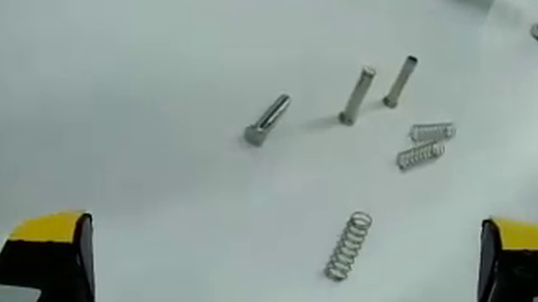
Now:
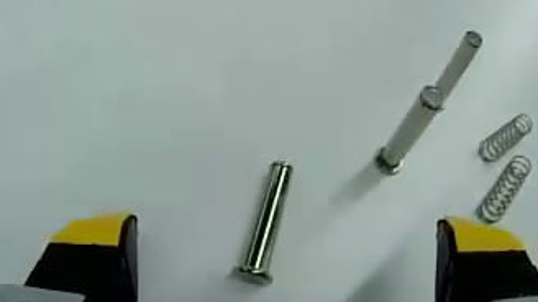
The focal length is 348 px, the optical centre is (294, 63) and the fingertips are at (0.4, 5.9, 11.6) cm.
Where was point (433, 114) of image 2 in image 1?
[371, 84]
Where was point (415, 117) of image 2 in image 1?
[359, 84]
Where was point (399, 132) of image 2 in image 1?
[352, 98]
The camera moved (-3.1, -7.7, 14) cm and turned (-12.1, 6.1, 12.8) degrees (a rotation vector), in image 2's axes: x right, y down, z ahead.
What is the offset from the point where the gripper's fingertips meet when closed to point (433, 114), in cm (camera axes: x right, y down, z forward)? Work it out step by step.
Match in image 1: (371, 84)
Lens distortion: small
Corrected for the turn = (371, 84) rotated by (12.1, -6.1, -12.8) degrees = (328, -3)
Parallax in y = -3 - 114 = -117 px
Pixels from centre = -3 - 63 = -66 px
Depth = (focal length * move down - pixels from centre * move ahead) / parallax = (348 * (-7.7) - (-66) * 14) / (-117) = (-2679.6 - (-924)) / (-117) = -1755.6 / (-117) = 15.0 cm
Right of the camera: about 6.4 cm
Down from the camera: about 2.3 cm
Offset = (right, down, depth) - fingertips = (6.4, 2.3, 15.0) - (0.4, 5.9, 11.6) = (6.0, -3.6, 3.4) cm
Would the fingertips close on that exact spot? no
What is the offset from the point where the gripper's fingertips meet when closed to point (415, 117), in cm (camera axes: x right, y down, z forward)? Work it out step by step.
Match in image 1: (359, 84)
Lens distortion: small
Corrected for the turn = (359, 84) rotated by (12.1, -6.1, -12.8) degrees = (317, 0)
Parallax in y = 0 - 117 = -117 px
Pixels from centre = 0 - 63 = -63 px
Depth = (focal length * move down - pixels from centre * move ahead) / parallax = (348 * (-7.7) - (-63) * 14) / (-117) = (-2679.6 - (-882)) / (-117) = -1797.6 / (-117) = 15.4 cm
Right of the camera: about 5.7 cm
Down from the camera: about 2.5 cm
Offset = (right, down, depth) - fingertips = (5.7, 2.5, 15.4) - (0.4, 5.9, 11.6) = (5.3, -3.4, 3.8) cm
Would the fingertips close on that exact spot? no
